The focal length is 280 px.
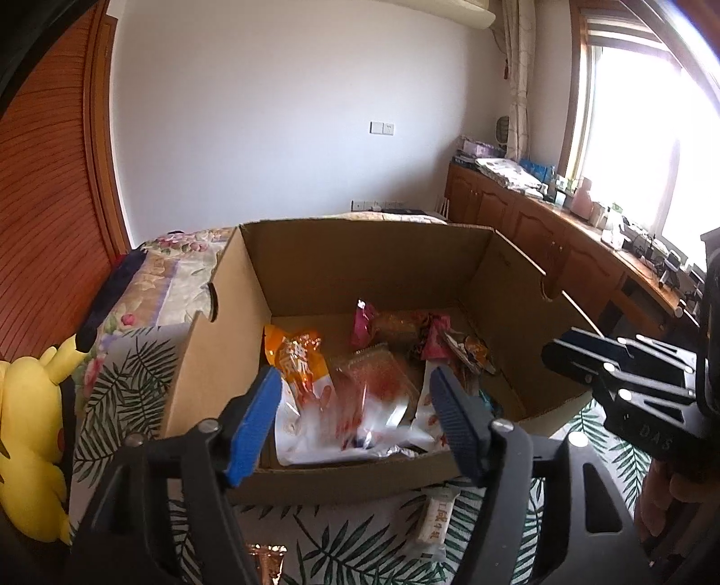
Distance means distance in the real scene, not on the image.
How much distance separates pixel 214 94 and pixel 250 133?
395 millimetres

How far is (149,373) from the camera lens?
23.9cm

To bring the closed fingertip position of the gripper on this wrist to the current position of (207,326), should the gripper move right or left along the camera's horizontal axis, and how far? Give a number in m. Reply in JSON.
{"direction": "left", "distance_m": 0.098}

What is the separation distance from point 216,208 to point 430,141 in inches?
64.88

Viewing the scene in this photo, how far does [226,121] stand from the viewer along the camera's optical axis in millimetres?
1364

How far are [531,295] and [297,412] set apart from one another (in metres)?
0.257

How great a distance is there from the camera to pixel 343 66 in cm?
132.2

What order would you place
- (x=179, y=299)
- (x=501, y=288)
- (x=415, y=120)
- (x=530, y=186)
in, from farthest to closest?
(x=415, y=120) > (x=530, y=186) > (x=179, y=299) > (x=501, y=288)

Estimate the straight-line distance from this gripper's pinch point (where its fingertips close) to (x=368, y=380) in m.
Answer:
0.125

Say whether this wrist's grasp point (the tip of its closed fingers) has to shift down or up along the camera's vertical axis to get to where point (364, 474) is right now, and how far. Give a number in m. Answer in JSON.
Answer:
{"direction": "down", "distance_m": 0.042}

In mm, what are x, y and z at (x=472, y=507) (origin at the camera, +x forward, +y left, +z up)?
(166, -96, -174)

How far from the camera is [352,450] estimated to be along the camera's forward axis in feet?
0.612

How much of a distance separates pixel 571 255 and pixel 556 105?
3.670ft

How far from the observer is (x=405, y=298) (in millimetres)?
349

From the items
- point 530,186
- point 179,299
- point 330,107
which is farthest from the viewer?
point 330,107

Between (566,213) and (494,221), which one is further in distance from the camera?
(494,221)

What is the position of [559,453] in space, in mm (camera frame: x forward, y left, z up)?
(58, -62, -48)

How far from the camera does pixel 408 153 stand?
182.0 cm

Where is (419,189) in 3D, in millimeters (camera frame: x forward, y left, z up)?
(2029, -484, 862)

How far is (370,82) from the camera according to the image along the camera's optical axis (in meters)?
1.428

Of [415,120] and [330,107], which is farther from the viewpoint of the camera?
[415,120]

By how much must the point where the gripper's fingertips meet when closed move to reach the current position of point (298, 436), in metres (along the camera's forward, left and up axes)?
(0.070, 0.048, -0.077)

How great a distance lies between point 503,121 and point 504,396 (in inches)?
90.67

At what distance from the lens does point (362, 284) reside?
1.068 feet

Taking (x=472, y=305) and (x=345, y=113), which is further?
(x=345, y=113)

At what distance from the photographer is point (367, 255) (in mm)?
304

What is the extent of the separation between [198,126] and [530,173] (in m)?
2.211
